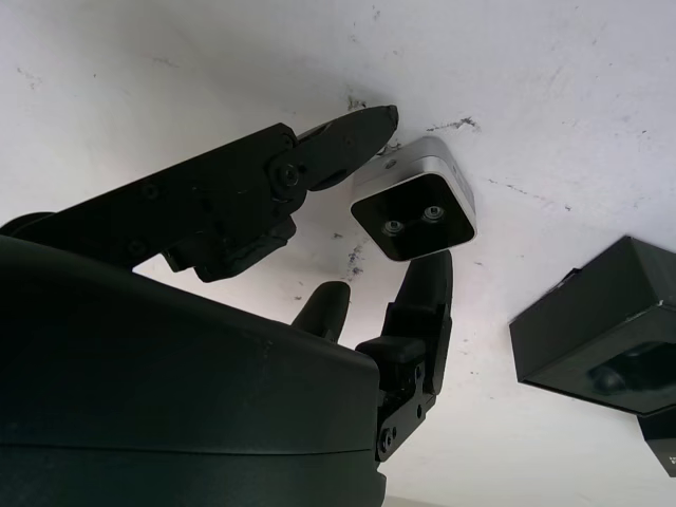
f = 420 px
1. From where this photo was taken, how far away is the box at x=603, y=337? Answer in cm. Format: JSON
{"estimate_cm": 18.0}
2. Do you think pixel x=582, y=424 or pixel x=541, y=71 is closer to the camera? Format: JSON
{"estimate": "pixel x=541, y=71"}
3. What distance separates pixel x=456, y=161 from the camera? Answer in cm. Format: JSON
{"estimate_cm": 17.0}
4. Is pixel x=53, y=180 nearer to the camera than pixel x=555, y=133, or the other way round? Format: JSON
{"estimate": "pixel x=555, y=133"}
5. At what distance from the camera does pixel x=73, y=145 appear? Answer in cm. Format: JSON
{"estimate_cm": 17.9}
